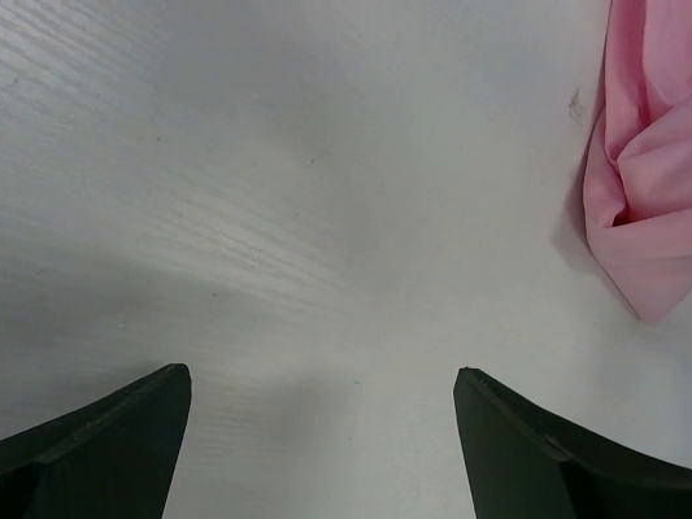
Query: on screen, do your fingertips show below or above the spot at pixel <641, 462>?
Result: above
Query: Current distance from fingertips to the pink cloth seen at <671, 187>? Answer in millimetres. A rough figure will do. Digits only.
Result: 229
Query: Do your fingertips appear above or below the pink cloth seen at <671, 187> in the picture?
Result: below
